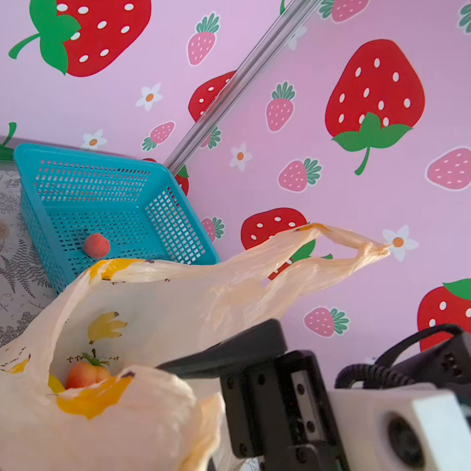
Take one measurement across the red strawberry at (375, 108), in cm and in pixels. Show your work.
Actual size ≈ 17.0 cm
Edge pixels: (343, 72), (401, 137)
Size in pixels = √((401 − 343)² + (137 − 72)²) = 87 px
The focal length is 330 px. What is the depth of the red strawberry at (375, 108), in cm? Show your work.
Depth = focal length × actual size / size in pixels = 330 × 17.0 / 87 = 64.5 cm
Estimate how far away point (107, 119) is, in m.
0.677
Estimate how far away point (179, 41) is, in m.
0.617
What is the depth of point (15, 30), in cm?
45.0
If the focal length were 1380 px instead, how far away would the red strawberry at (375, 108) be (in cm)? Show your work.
Depth = focal length × actual size / size in pixels = 1380 × 17.0 / 87 = 269.7 cm
